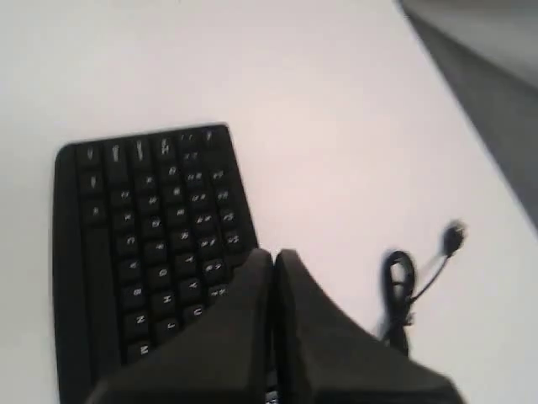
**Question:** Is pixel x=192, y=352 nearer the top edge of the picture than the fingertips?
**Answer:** no

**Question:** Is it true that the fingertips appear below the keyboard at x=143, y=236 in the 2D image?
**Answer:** yes

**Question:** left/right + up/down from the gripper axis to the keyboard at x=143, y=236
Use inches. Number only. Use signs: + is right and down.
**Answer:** (-3.7, 2.8)

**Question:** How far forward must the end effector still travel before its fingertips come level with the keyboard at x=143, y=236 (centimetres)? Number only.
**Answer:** 17.7

